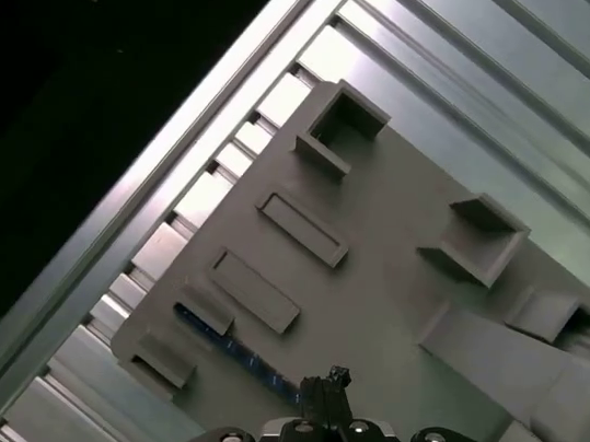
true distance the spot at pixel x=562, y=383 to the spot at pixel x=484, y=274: 3.7 inches
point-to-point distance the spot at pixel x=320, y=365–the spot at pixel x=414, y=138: 5.8 inches
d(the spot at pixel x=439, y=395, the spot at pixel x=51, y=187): 41.5 inches
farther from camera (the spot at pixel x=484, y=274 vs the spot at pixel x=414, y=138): The spot at pixel x=414, y=138
